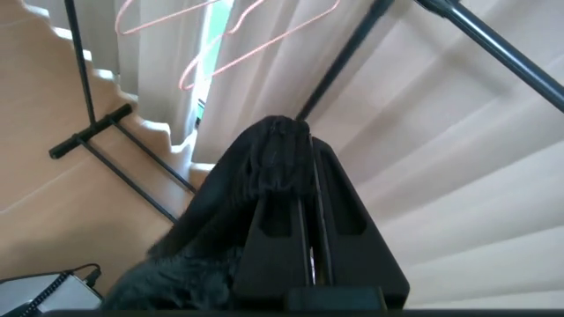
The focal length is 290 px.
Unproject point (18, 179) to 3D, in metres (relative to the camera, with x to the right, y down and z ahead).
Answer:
(-1.030, 0.078, 1.112)

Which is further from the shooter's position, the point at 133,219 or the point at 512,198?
the point at 133,219

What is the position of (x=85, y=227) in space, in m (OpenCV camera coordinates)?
(-0.775, 0.269, 1.121)

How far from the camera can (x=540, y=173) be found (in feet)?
1.90

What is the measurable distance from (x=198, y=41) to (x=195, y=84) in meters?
0.20

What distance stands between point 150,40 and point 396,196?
3.244 feet

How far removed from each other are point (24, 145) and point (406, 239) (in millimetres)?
1533

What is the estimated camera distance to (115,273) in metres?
1.08

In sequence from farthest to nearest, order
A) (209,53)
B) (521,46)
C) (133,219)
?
1. (133,219)
2. (209,53)
3. (521,46)

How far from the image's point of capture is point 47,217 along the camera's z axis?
108.8 cm

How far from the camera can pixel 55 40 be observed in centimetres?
147.8

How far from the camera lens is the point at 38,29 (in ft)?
4.83

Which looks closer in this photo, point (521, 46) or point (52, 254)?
point (521, 46)

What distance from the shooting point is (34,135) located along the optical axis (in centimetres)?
121.3

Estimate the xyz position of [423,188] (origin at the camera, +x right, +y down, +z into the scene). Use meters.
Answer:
(0.388, 0.081, 0.784)

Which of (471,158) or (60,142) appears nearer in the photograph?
(471,158)

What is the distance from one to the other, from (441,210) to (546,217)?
8.47 inches

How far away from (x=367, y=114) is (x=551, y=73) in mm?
381

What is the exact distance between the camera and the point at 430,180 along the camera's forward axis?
75.7 centimetres

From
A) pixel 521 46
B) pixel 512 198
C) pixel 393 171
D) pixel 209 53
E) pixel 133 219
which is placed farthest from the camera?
pixel 133 219

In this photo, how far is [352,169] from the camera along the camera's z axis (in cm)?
89.8

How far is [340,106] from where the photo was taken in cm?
73.7

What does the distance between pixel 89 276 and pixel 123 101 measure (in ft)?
2.76
